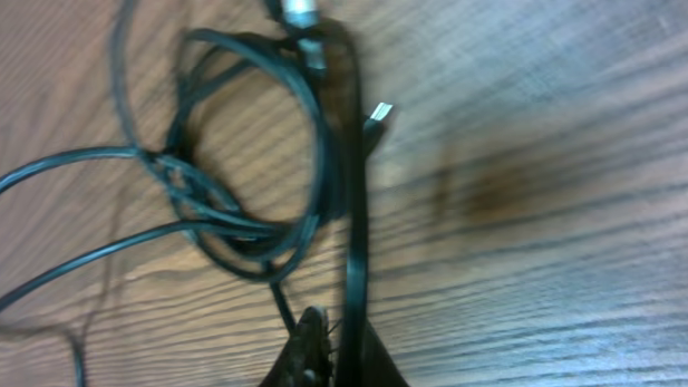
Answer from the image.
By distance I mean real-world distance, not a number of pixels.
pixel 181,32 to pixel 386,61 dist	10.2 centimetres
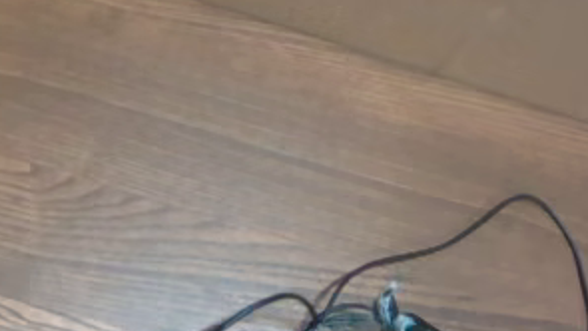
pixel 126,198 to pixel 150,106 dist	10.5 centimetres
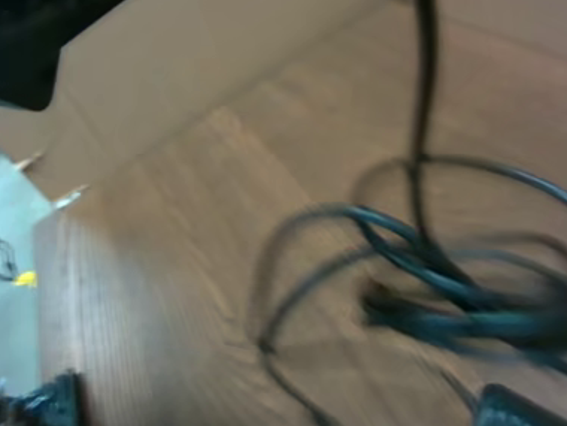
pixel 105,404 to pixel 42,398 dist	8.2 centimetres
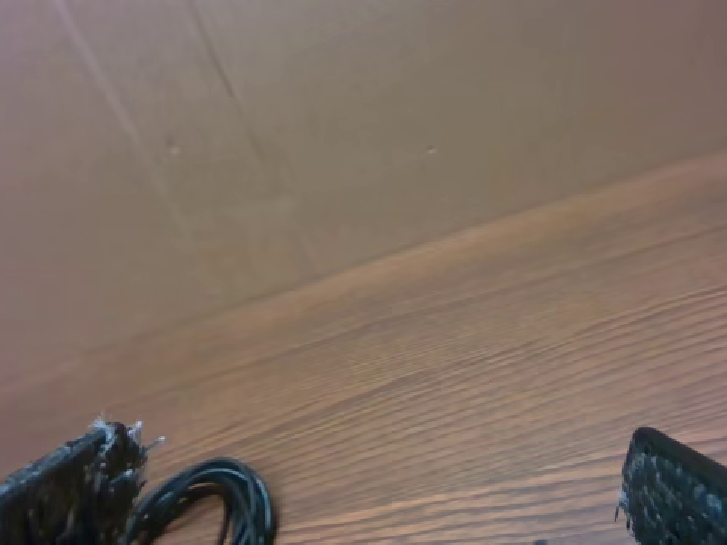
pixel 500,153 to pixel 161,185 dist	42.3 centimetres
